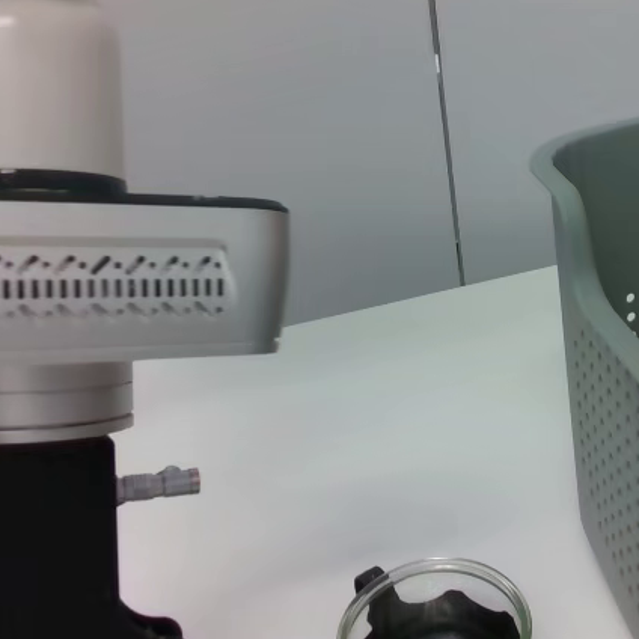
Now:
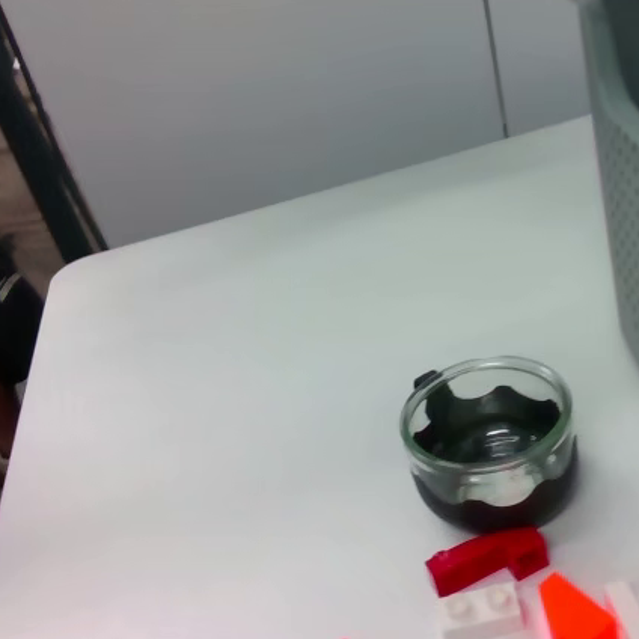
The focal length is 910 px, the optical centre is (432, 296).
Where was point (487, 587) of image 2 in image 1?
out of view
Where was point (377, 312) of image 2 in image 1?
[318, 478]
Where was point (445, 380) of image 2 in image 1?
[391, 583]
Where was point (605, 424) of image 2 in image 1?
[563, 634]
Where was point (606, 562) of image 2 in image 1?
out of view
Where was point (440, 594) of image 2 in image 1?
out of view
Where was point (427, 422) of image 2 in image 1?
[368, 631]
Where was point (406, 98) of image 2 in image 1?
[362, 236]
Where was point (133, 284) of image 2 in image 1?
hidden
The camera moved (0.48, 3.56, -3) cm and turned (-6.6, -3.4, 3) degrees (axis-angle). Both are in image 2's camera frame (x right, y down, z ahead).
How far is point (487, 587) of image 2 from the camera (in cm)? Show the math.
Same point in image 1: out of view, so can't triangulate
Depth by eye ≈ 36.5 cm
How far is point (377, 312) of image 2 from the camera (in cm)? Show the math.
Same point in image 1: (318, 478)
Lens distortion: small
Corrected for the turn = (318, 478) rotated by (6.6, 3.4, -3) degrees = (381, 374)
Disparity in y = 374 - 312 = 62 px
Pixels from centre = 374 - 296 = 78 px
Depth = (focal length · move down - pixels from centre · move ahead) / disparity = (910 · 3.56 - 78 · (-3)) / 62 = (3239.6 - (-234)) / 62 = 3473.6 / 62 = 56.0 cm
